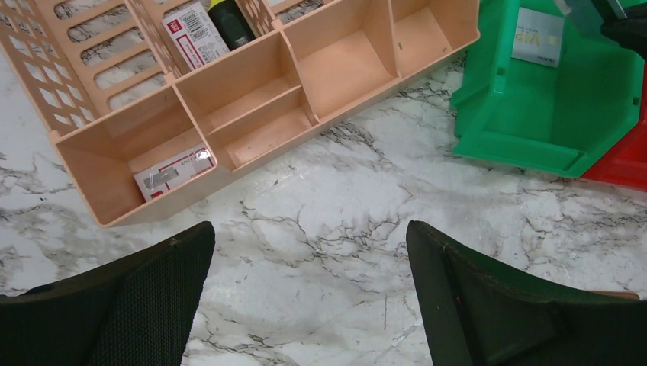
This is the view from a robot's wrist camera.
measured depth of the point at x=335, y=106: 0.285 m.
camera depth of the point at x=65, y=126: 0.220 m.
camera distance difference the tan slotted organizer @ x=252, y=91 vs the point at x=506, y=315: 0.224 m.
nearer item, the point at x=375, y=95 vs the point at x=506, y=259: The point at x=375, y=95.
the point at x=619, y=144 depth (from camera): 0.274 m.
depth of the point at x=112, y=151: 0.253 m.
